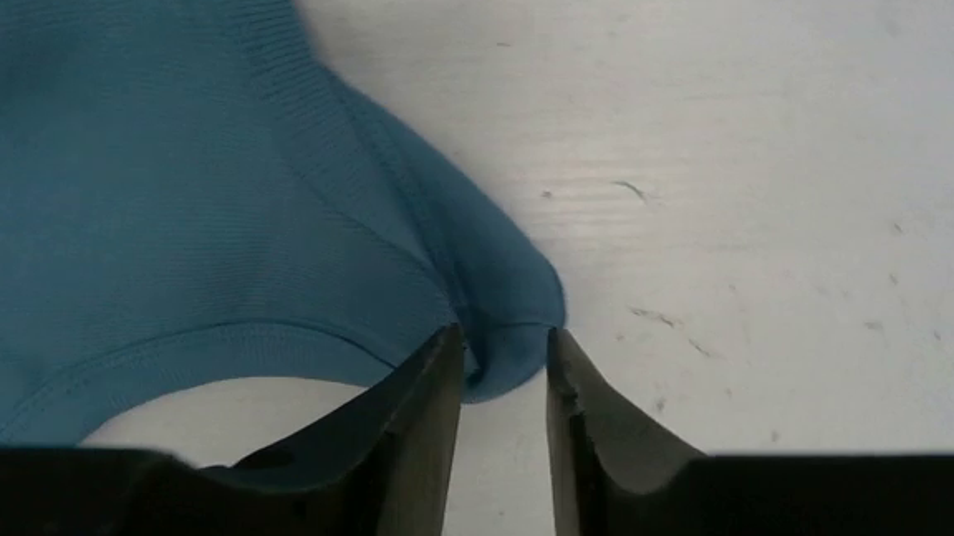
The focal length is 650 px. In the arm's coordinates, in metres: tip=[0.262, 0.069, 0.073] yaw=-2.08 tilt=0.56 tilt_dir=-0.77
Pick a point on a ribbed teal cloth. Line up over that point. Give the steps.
Ribbed teal cloth: pixel (219, 214)
Spot straight below the gripper: (482, 271)
Error right in the picture ≈ -0.073 m
Error up in the picture ≈ 0.020 m
Picture right, in the arm's axes = (cos(yaw), sin(yaw)) = (cos(-2.08), sin(-2.08)) = (-0.487, -0.873)
Picture up, in the arm's axes = (-sin(yaw), cos(yaw)) = (0.873, -0.487)
Move = error right × picture right + error up × picture up = -0.073 × (-0.487, -0.873) + 0.020 × (0.873, -0.487) = (0.053, 0.054) m
Goal = tip + move = (0.262, 0.069) + (0.053, 0.054) = (0.315, 0.123) m
Distance to move = √(0.053² + 0.054²) = 0.076 m
Lined up before the move (within 0.02 m)? 0.076 ≥ 0.02, so no
